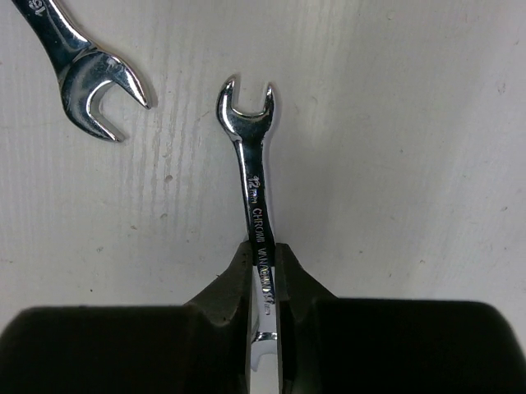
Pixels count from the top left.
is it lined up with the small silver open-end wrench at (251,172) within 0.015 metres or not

No

